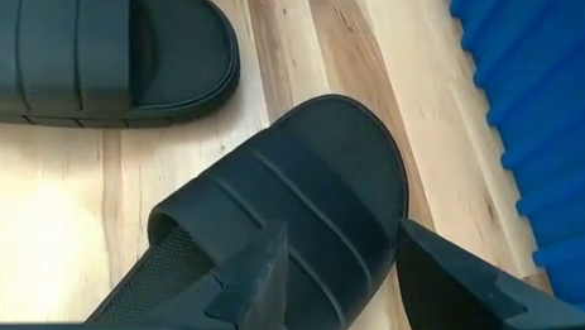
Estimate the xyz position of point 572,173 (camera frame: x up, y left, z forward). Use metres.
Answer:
(-0.005, -0.147, 0.209)

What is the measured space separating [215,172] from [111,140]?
95 millimetres

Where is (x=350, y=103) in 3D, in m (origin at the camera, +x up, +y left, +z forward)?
(0.035, -0.033, 0.232)

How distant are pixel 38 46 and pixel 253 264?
0.181 m

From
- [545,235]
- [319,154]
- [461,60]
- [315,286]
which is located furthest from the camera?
[461,60]

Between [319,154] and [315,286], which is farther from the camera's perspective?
[319,154]

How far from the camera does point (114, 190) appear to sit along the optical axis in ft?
0.750

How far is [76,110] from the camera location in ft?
0.708

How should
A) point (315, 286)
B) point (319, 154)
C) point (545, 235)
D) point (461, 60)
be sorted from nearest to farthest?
point (315, 286) → point (319, 154) → point (545, 235) → point (461, 60)

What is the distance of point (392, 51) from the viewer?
0.292 m

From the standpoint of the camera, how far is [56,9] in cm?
20.6

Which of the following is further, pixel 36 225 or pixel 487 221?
pixel 487 221

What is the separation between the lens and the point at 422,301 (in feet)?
0.279

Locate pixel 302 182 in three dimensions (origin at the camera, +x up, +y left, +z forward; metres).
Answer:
(-0.008, -0.005, 0.186)

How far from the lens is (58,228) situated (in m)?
0.217

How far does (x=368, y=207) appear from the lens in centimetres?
19.3

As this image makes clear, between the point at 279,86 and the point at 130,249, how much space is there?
13.3 cm

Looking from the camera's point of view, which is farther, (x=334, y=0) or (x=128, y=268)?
(x=334, y=0)

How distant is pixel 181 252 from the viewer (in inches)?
7.61

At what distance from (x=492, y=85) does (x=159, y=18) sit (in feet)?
0.714

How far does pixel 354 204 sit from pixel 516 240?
0.416 feet

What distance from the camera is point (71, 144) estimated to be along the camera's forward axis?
23.5cm
